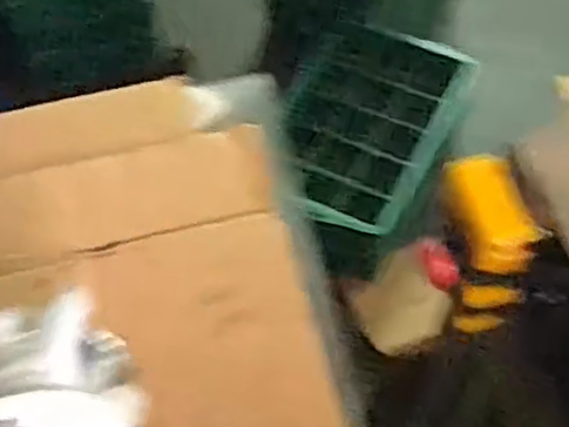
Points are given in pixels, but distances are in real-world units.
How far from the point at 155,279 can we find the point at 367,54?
3.686 feet

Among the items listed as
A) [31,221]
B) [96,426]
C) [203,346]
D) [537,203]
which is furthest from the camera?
[31,221]

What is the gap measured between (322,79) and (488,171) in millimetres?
1123

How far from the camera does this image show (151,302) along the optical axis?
64.0cm

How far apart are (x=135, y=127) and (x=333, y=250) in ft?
2.342

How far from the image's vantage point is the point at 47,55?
5.376 feet

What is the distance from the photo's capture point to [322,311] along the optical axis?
639 mm

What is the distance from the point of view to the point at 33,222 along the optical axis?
2.384 feet

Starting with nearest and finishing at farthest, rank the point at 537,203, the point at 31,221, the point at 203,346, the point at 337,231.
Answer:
the point at 537,203 → the point at 203,346 → the point at 31,221 → the point at 337,231

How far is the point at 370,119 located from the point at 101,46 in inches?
23.58

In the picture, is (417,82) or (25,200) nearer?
(25,200)

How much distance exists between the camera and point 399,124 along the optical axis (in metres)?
1.615

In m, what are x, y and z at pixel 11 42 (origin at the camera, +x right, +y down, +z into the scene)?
(-0.561, -0.351, 1.591)

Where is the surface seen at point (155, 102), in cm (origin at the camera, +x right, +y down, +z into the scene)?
(-12.8, -11.0, 77.4)

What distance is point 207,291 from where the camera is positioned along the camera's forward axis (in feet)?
2.132

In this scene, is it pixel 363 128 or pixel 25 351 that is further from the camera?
pixel 363 128

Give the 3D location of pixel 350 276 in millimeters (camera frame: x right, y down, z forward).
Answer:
(124, 119, 1494)

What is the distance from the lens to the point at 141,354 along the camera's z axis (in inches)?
23.87

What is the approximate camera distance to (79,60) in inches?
66.04

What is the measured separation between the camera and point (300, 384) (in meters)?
0.592

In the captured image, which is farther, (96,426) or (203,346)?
(203,346)

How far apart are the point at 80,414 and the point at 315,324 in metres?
0.217

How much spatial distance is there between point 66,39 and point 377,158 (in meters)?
0.699
